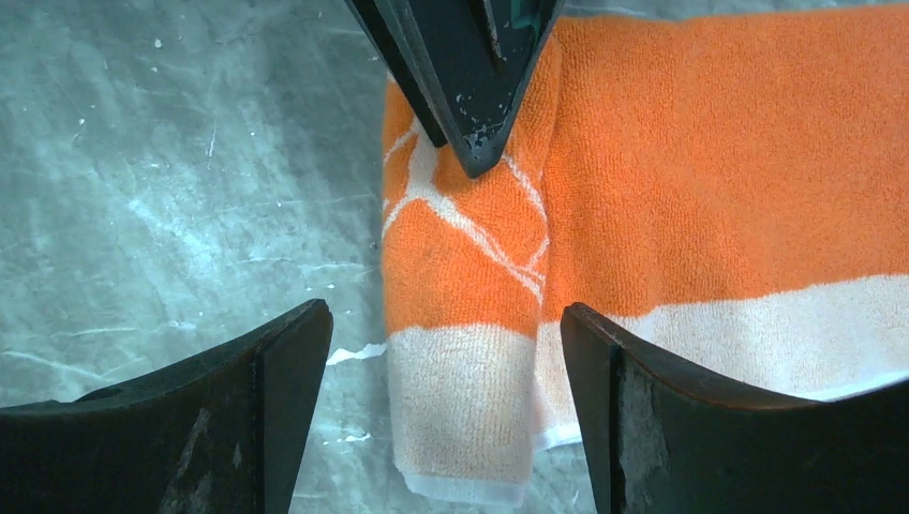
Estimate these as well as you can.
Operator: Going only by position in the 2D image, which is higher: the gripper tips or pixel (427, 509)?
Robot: The gripper tips.
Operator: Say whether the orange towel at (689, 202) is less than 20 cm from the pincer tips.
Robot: Yes.
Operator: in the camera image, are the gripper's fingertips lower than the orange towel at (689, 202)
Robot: Yes.
